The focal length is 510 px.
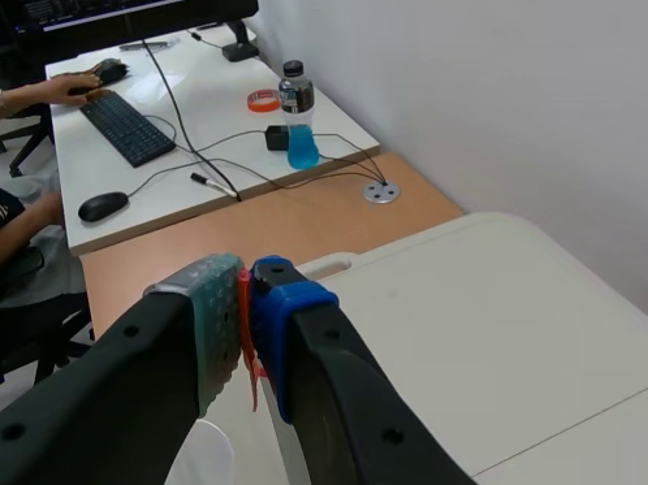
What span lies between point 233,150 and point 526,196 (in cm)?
65.4

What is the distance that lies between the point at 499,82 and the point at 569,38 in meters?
0.14

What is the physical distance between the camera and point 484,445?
422mm

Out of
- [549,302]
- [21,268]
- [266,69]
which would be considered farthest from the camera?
[266,69]

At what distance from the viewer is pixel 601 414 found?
43.5 cm

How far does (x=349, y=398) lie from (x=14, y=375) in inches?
75.33

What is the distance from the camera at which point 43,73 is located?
2.29 meters

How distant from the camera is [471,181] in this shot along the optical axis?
92.5 cm

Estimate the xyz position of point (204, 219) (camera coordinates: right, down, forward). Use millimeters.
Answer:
(-241, -47, 1020)

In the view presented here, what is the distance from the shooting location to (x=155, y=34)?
50.98 inches

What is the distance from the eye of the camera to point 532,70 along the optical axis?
2.356 feet

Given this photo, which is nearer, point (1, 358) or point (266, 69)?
point (1, 358)

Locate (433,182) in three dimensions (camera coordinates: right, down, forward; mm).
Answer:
(219, -119, 1041)

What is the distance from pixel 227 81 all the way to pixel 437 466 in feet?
4.94

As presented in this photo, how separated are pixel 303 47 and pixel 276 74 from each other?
10.9 centimetres

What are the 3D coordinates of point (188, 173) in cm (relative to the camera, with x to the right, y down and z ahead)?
(-30.2, -15.2, 112.2)

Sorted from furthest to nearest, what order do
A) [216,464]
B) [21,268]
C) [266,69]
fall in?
[266,69] → [21,268] → [216,464]

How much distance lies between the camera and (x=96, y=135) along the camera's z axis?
128.4 centimetres

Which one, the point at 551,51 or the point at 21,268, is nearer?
the point at 551,51

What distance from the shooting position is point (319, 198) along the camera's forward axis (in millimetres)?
1040

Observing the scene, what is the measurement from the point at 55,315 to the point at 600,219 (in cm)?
116.2

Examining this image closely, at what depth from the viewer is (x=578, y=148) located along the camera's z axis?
690mm

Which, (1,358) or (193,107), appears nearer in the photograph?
(1,358)
